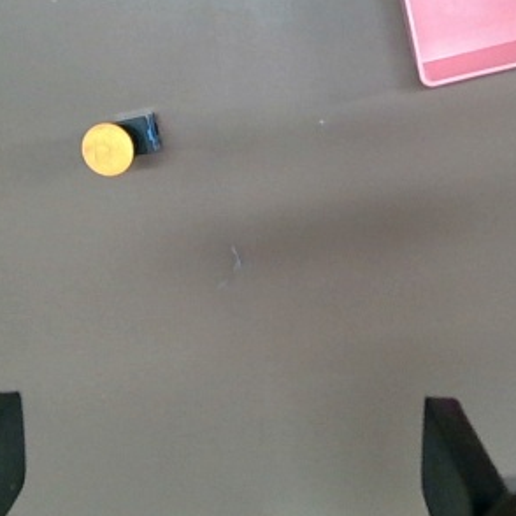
In reality, the yellow cap is 37 mm wide.
The camera is separated from the yellow cap by 488 mm.
